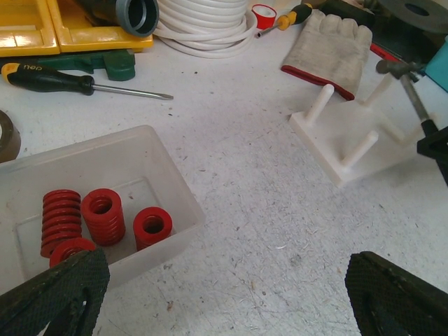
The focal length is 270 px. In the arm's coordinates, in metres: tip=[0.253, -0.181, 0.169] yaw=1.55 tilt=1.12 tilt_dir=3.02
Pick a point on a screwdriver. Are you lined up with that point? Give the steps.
Screwdriver: pixel (84, 84)
Going straight down, the gripper lands at: (192, 332)
Error right in the image ≈ -0.154 m
Error up in the image ≈ 0.255 m
Image right, in the arm's axes = (cos(yaw), sin(yaw)) = (cos(1.55), sin(1.55)) = (0.021, 1.000)
Image up, in the arm's axes = (-sin(yaw), cos(yaw)) = (-1.000, 0.021)
Move = error right · image right + error up · image up = -0.154 · (0.021, 1.000) + 0.255 · (-1.000, 0.021) = (-0.258, -0.149) m
New position = tip + move = (0.253, -0.181) + (-0.258, -0.149) = (-0.005, -0.330) m
Distance to move = √((-0.258)² + (-0.149)²) = 0.298 m
Lined up (within 0.02 m)? 0.298 ≥ 0.02, so no
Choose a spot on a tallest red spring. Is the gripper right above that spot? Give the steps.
Tallest red spring: pixel (61, 220)
Going straight down, the gripper lands at: (192, 332)
Error right in the image ≈ -0.115 m
Error up in the image ≈ 0.072 m
Image right, in the arm's axes = (cos(yaw), sin(yaw)) = (cos(1.55), sin(1.55)) = (0.021, 1.000)
Image up, in the arm's axes = (-sin(yaw), cos(yaw)) = (-1.000, 0.021)
Move = error right · image right + error up · image up = -0.115 · (0.021, 1.000) + 0.072 · (-1.000, 0.021) = (-0.074, -0.113) m
New position = tip + move = (0.253, -0.181) + (-0.074, -0.113) = (0.179, -0.294) m
Distance to move = √((-0.074)² + (-0.113)²) = 0.135 m
Lined up (within 0.02 m)? 0.135 ≥ 0.02, so no
